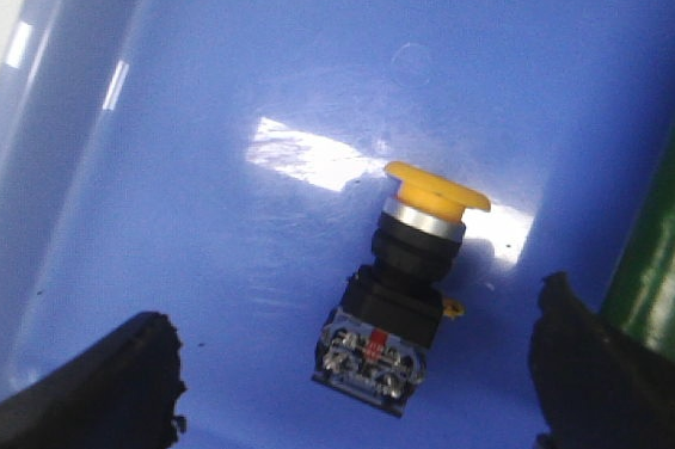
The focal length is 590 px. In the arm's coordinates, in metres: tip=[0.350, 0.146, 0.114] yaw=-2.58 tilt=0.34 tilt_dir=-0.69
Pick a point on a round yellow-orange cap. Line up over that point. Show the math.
Round yellow-orange cap: at (425, 190)
Where the gripper would land: (370, 309)
Error right in the image: about 0.016 m
Error up in the image: about 0.038 m
Image right, in the arm's axes = (cos(yaw), sin(yaw)) = (cos(-2.58), sin(-2.58)) = (-0.846, -0.533)
Image up, in the arm's axes = (-sin(yaw), cos(yaw)) = (0.533, -0.846)
Move = error right * image right + error up * image up = 0.016 * (-0.846, -0.533) + 0.038 * (0.533, -0.846) = (0.007, -0.041) m
Goal = tip + move = (0.350, 0.146) + (0.007, -0.041) = (0.357, 0.105) m
Distance to move = sqrt(0.007^2 + (-0.041)^2) = 0.042 m
Already lined up (within 0.02 m)? 0.042 >= 0.02, so no
